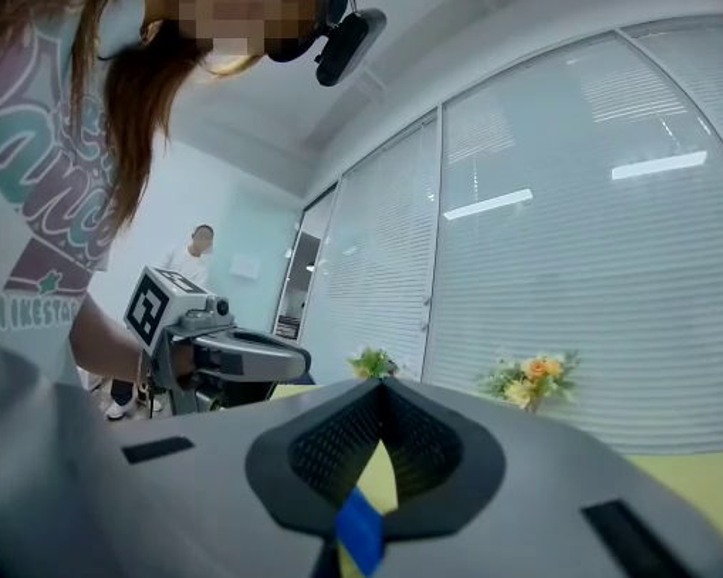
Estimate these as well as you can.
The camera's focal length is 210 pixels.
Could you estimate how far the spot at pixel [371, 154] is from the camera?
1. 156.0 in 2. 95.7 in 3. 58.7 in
3. 58.7 in

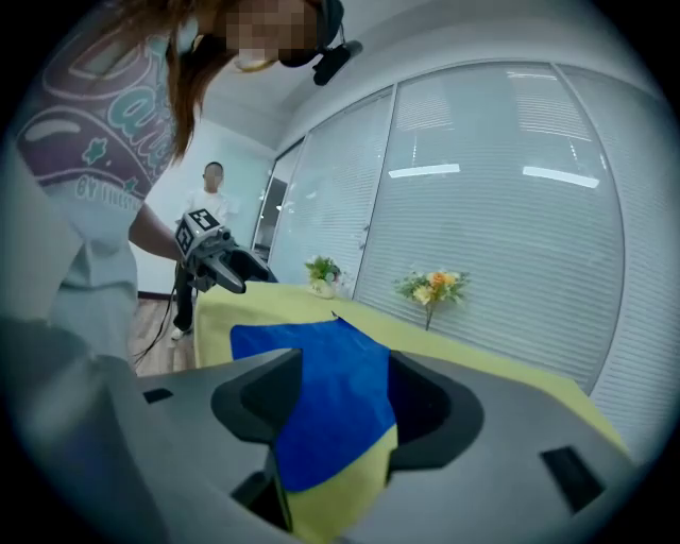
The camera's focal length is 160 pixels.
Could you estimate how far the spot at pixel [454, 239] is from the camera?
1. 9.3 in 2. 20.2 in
2. 20.2 in

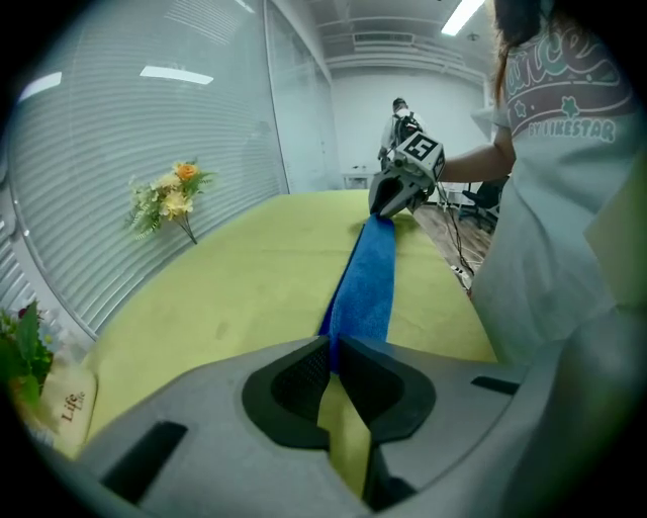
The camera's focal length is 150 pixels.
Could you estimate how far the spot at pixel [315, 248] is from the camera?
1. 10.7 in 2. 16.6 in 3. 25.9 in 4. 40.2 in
1. 10.7 in

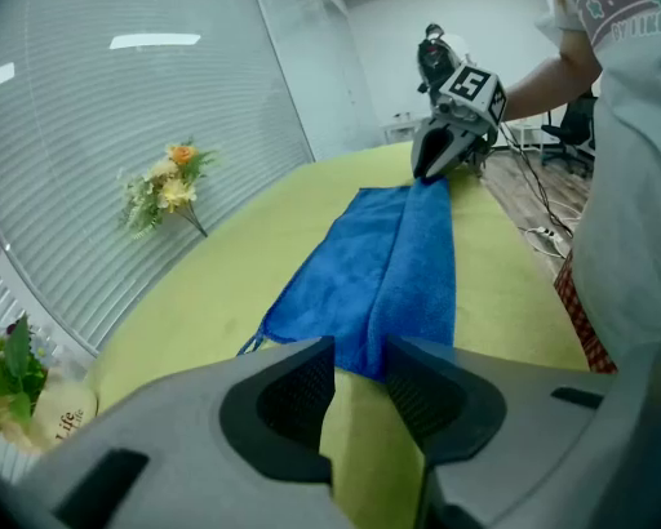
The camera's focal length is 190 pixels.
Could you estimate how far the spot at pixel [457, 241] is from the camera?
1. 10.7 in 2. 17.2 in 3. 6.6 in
3. 6.6 in

